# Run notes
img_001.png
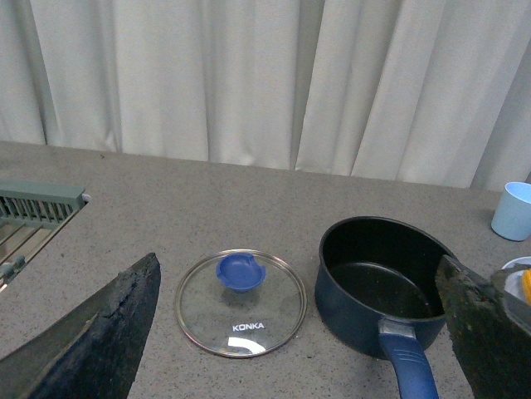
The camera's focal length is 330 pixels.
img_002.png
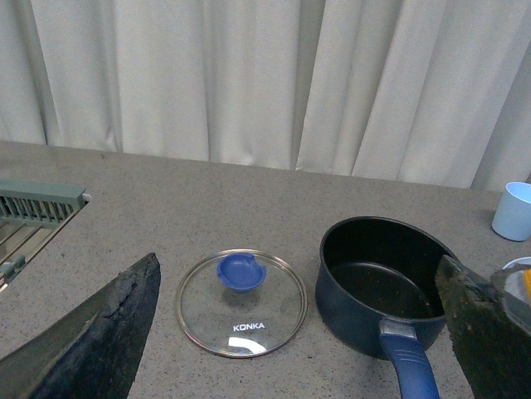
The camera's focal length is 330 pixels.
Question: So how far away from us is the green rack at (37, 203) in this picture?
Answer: Its depth is about 61.6 cm.

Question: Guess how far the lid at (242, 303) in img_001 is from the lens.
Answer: The lid at (242, 303) in img_001 sits about 42.0 cm away.

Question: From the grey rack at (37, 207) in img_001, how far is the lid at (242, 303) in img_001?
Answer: I get 46.6 cm.

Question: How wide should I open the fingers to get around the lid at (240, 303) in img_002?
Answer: It measures about 16.6 cm.

